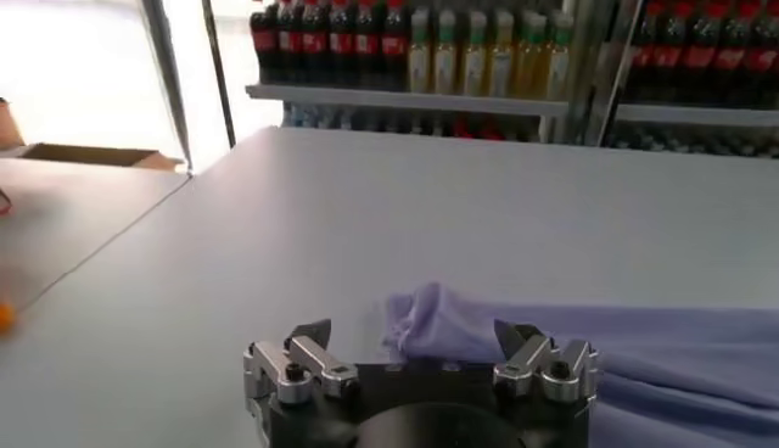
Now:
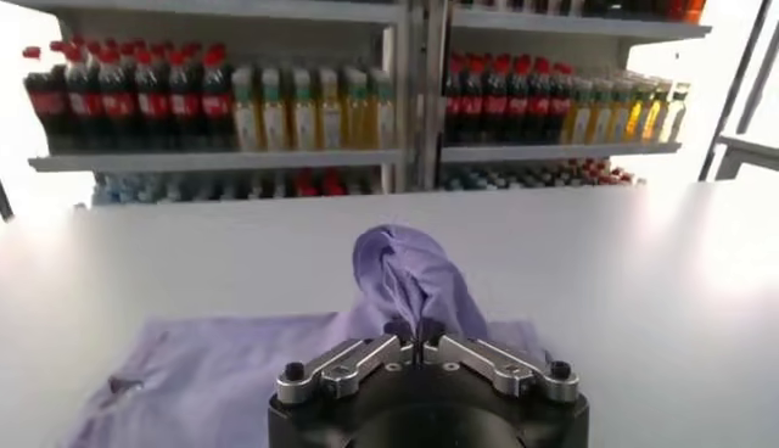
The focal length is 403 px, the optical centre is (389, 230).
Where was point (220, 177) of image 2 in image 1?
[385, 114]
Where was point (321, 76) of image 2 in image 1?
[497, 18]
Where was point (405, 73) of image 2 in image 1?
[587, 16]
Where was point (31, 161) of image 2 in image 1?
[247, 88]
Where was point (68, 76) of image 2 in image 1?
[280, 15]
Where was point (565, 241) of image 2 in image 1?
[760, 218]
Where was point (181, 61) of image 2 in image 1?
[369, 2]
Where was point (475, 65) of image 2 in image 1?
[681, 7]
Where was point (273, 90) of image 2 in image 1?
[447, 32]
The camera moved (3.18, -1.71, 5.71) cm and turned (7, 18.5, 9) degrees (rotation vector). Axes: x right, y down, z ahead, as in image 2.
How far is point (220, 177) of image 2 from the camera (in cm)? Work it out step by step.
Same point in image 1: (385, 114)
Lens distortion: small
Without the rotation = (385, 114) rotated by (-7, -18.5, -9) degrees = (237, 173)
Shift in x = 237 − 220 = 17 px
Pixels from centre = 237 − 389 = -152 px
Depth = (focal length × move right − pixels from centre × move ahead) ÷ shift = (403 × 3.18 − (-152) × 5.71) ÷ 17 = (1281.54 − (-867.92)) ÷ 17 = 2149.46 ÷ 17 = 126.4 cm
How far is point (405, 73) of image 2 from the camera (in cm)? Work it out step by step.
Same point in image 1: (587, 16)
Lens distortion: small
Without the rotation = (587, 16) rotated by (-7, -18.5, -9) degrees = (411, 75)
Shift in x = 411 − 405 = 6 px, too small to triangulate
Depth ≈ 103.8 cm
